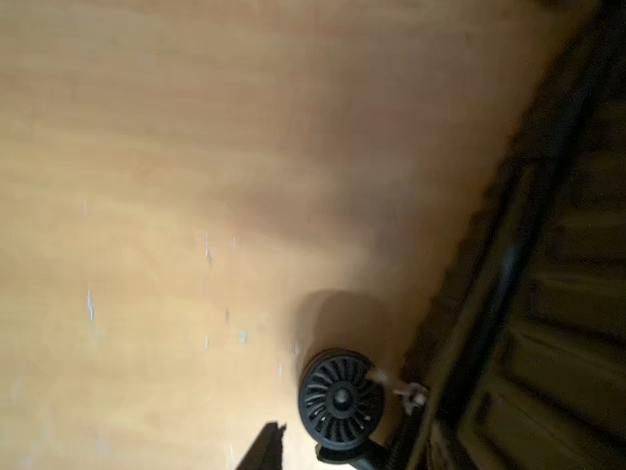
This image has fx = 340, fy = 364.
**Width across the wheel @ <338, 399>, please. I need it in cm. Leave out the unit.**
5.9

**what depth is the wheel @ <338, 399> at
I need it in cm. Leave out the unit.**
22.6

